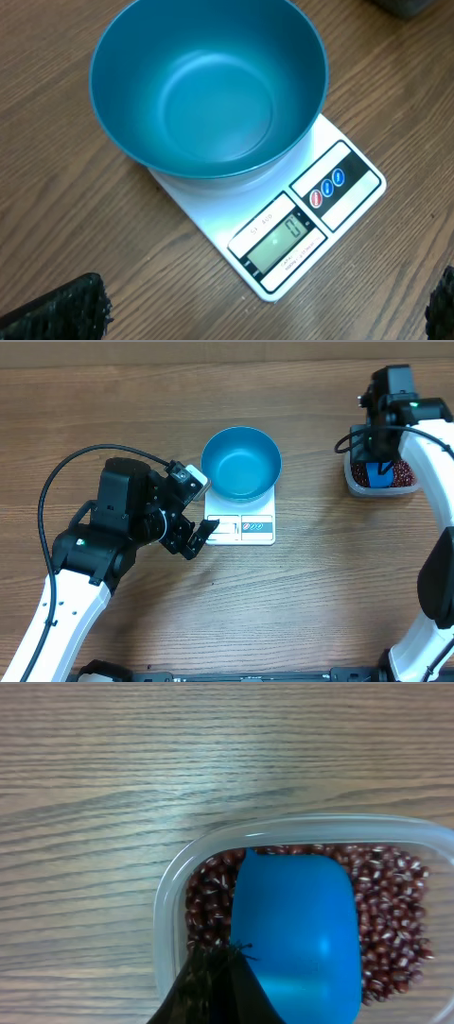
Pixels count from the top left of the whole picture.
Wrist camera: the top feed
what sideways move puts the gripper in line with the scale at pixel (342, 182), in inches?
2.4 in to the right
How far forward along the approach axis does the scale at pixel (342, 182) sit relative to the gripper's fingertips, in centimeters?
19.8 cm
